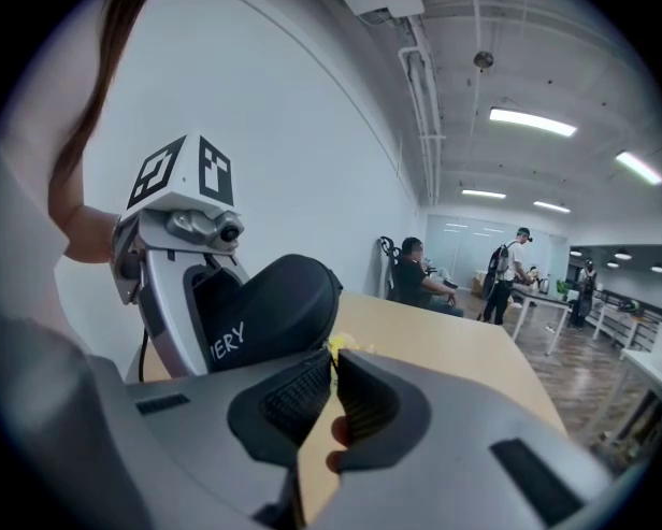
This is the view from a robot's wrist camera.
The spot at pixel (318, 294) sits 0.092 metres from the camera.
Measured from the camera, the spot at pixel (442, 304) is 1.348 metres away.
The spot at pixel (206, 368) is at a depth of 0.070 metres.
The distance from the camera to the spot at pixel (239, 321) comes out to 0.086 metres.
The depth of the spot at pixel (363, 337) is 0.506 metres.
